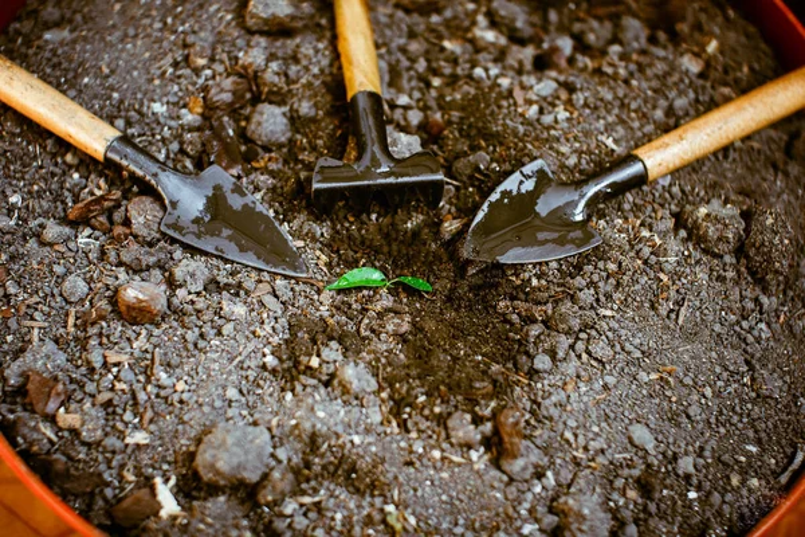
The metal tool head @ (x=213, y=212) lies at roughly 15.5 inches from the camera.
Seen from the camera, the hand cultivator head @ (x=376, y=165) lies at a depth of 15.6 inches.
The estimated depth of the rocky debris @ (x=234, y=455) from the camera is 13.6 inches.
